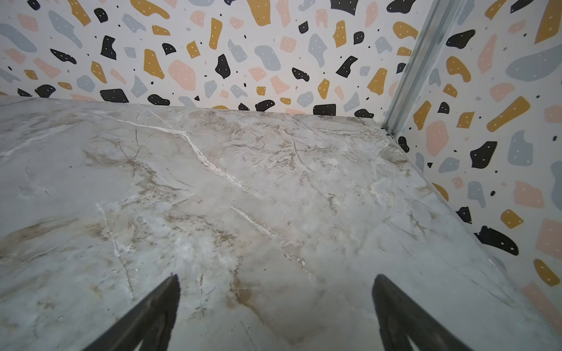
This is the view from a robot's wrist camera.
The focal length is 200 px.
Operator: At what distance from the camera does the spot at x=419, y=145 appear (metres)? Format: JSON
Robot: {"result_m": 0.423}
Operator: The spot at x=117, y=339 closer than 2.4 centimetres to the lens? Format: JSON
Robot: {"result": false}
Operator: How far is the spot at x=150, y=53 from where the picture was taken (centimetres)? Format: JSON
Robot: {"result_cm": 41.1}
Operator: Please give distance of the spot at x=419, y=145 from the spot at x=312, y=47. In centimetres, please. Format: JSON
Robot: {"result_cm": 29.8}
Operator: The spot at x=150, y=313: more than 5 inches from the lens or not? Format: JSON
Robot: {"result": false}
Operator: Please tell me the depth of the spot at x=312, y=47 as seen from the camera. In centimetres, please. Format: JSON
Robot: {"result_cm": 40.7}
